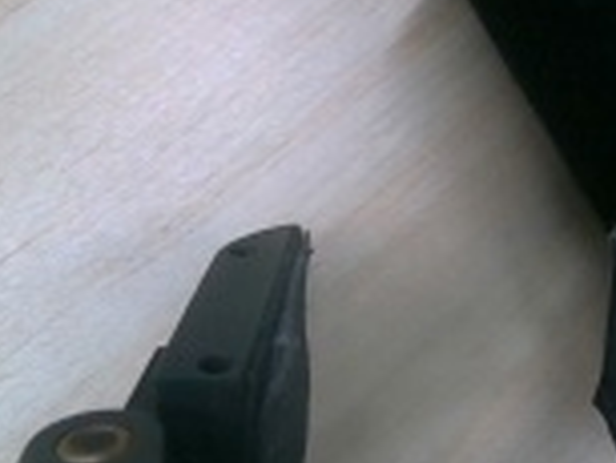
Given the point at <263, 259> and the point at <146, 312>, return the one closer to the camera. The point at <263, 259>.
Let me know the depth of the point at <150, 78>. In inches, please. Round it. Roughly 5 inches.
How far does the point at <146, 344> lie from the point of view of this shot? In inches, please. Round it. Roughly 5 inches.
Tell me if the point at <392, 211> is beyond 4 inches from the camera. Yes.
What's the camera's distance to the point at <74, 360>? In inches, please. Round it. Roughly 5 inches.
